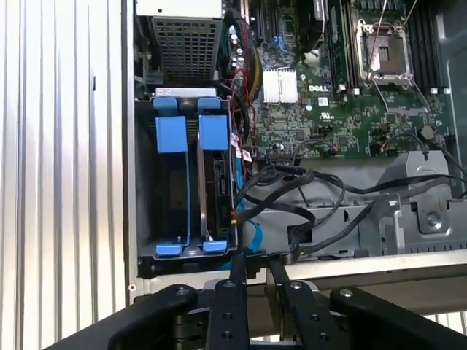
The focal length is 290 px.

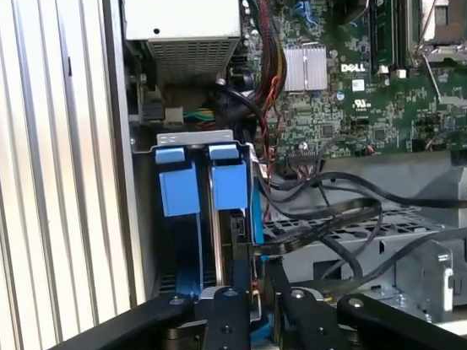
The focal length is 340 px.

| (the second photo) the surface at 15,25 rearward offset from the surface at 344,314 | 0.218 m |
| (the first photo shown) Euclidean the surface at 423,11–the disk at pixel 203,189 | 0.427 m |
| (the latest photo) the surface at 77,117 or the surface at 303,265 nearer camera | the surface at 303,265 |
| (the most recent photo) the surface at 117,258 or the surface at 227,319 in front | the surface at 227,319 |
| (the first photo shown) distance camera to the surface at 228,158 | 0.220 m |
